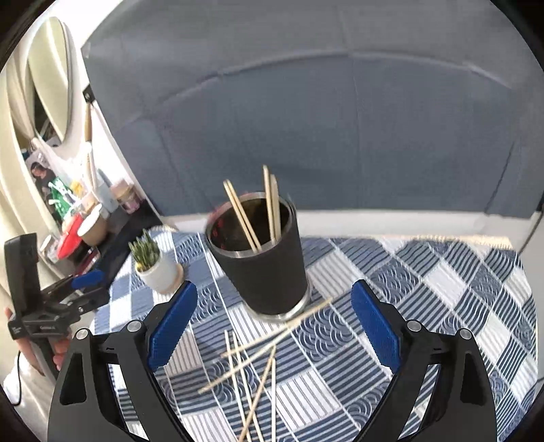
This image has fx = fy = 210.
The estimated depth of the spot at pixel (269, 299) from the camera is 25.6 cm.
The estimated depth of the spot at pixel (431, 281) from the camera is 26.3 cm.
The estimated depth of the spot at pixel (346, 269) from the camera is 33.5 cm.
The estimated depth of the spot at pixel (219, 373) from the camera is 24.9 cm.
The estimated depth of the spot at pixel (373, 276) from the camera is 30.8 cm.
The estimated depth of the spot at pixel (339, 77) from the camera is 23.8 cm.
